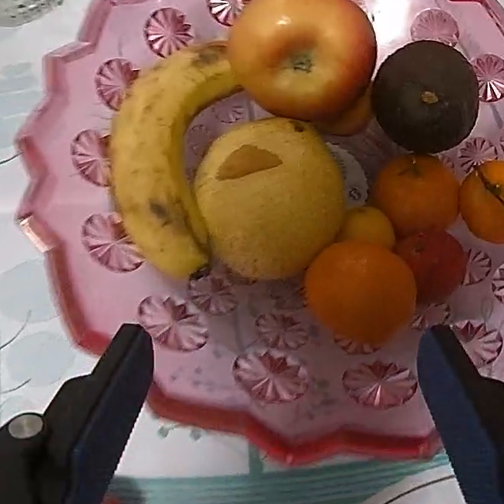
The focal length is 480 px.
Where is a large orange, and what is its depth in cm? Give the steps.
Position in the image: (357, 287)
Edge pixels: (315, 259), (406, 323)
Size in the image = √((406 − 315)² + (323 − 259)²) = 111 px
Physical size ≈ 4.5 cm
Depth = focal length × physical size / size in the image = 480 × 4.5 / 111 = 19.5 cm
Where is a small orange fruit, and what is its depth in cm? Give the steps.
Position in the image: (412, 189)
Edge pixels: (369, 201), (458, 186)
Size in the image = √((458 − 369)² + (201 − 186)²) = 90 px
Physical size ≈ 4.4 cm
Depth = focal length × physical size / size in the image = 480 × 4.4 / 90 = 23.5 cm
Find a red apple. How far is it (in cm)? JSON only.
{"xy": [301, 50], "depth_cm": 18.9}
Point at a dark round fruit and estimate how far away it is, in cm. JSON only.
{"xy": [425, 92], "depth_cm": 19.4}
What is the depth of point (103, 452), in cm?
8.1
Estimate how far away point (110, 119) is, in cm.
21.7
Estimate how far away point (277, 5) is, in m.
0.183
